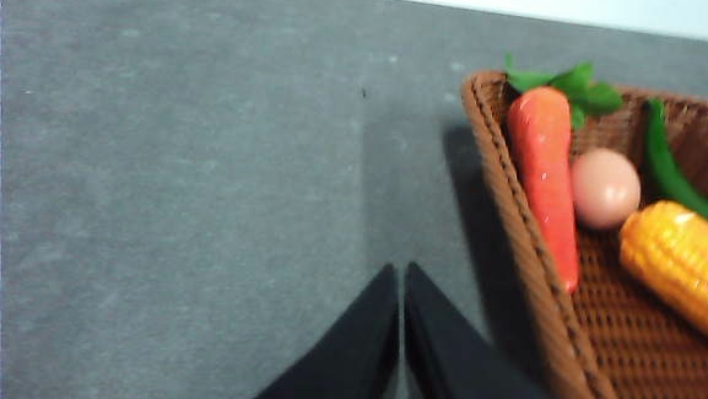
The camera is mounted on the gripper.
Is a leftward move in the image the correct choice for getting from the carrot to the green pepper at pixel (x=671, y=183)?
no
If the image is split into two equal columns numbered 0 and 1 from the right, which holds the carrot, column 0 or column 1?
column 0
